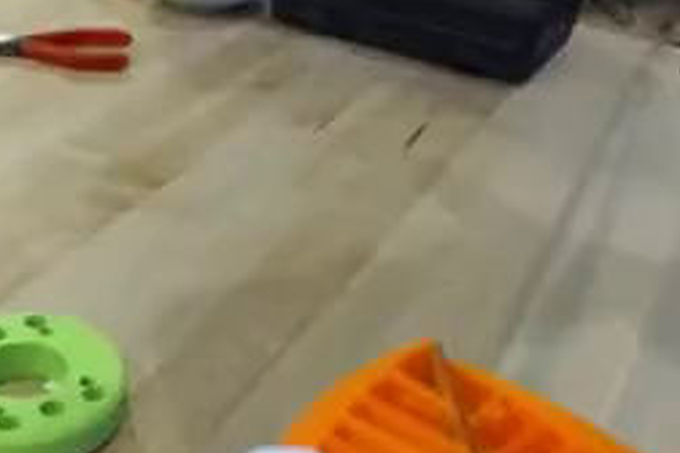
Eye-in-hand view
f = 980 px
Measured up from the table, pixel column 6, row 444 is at 0.018 meters.
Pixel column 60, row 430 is 0.020 meters above the table.
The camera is 0.285 meters above the table.
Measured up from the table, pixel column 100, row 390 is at 0.020 meters.
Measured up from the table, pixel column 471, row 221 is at 0.000 meters.
